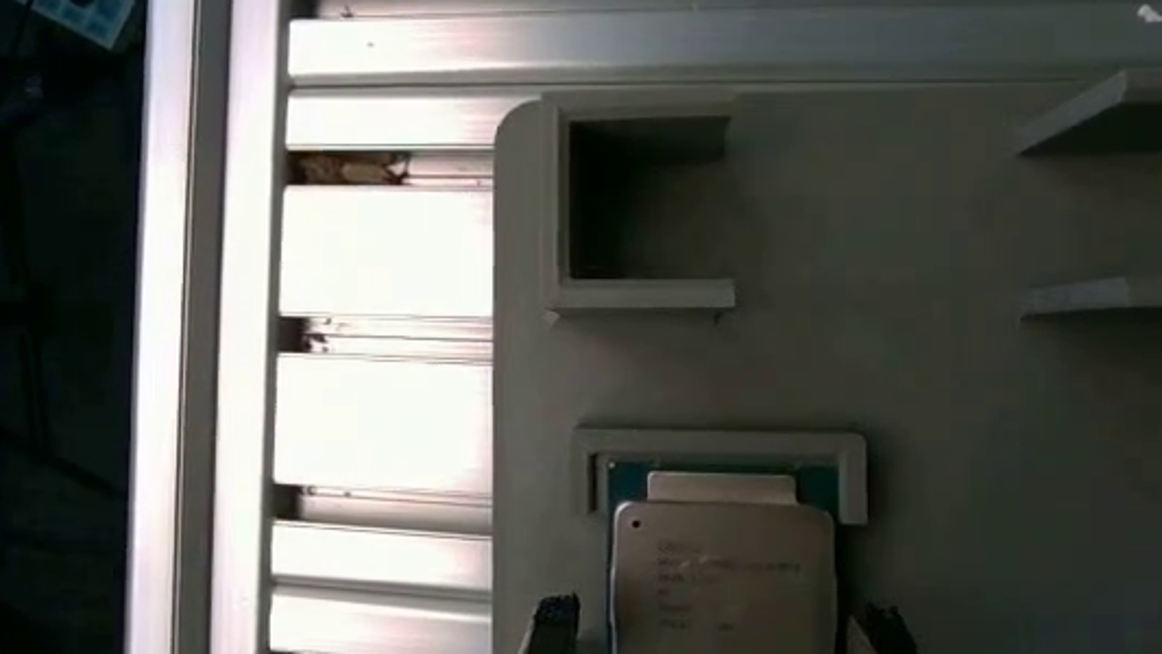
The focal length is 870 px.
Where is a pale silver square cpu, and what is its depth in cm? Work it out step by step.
Position in the image: (722, 585)
Edges: (610, 597), (835, 604)
Size in pixels = √((835 − 610)² + (604 − 597)²) = 225 px
Real size ≈ 3.7 cm
Distance = focal length × real size / size in pixels = 870 × 3.7 / 225 = 14.3 cm
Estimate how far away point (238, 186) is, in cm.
19.4
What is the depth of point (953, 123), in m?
0.159
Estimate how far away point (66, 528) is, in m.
1.156
